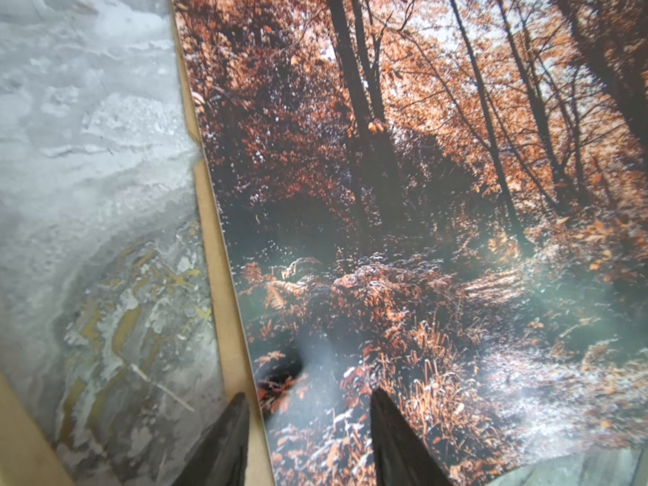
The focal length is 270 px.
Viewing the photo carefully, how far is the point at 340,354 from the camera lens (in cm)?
12.0

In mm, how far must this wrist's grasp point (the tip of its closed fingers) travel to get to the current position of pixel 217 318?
44

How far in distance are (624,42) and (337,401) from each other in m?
0.302

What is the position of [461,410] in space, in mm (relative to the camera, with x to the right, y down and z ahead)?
(74, 85, 149)

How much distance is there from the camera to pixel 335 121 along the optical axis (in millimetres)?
130

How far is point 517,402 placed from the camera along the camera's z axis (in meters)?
0.165

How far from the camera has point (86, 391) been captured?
3.13 inches

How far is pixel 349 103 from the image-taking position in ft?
0.440

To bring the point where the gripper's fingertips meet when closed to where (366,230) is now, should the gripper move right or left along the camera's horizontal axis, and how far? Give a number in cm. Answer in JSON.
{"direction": "right", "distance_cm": 2.6}

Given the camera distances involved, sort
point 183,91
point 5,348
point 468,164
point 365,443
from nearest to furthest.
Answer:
1. point 5,348
2. point 183,91
3. point 365,443
4. point 468,164

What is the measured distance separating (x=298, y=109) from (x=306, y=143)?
14 mm

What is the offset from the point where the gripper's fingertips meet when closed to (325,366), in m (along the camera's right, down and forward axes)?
(0.007, -0.003, 0.024)

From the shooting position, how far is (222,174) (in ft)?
0.334

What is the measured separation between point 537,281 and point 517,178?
0.060m

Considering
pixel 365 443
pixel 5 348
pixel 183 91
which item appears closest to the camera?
pixel 5 348

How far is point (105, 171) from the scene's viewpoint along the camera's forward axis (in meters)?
0.087

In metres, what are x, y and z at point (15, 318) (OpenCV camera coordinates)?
(-0.089, 0.020, 0.073)

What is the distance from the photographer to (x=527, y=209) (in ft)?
0.578

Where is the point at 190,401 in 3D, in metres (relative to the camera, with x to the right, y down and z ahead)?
(-0.048, 0.053, 0.093)

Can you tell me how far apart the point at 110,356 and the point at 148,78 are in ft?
0.297

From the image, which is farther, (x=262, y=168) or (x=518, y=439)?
(x=518, y=439)

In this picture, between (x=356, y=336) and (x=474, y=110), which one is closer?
(x=356, y=336)

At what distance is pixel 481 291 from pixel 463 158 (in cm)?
7.2

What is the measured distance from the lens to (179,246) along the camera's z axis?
9.6 cm

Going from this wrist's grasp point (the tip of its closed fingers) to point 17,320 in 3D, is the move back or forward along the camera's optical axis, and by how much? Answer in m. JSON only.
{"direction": "back", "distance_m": 0.019}

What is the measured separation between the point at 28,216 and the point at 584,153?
28.8 centimetres
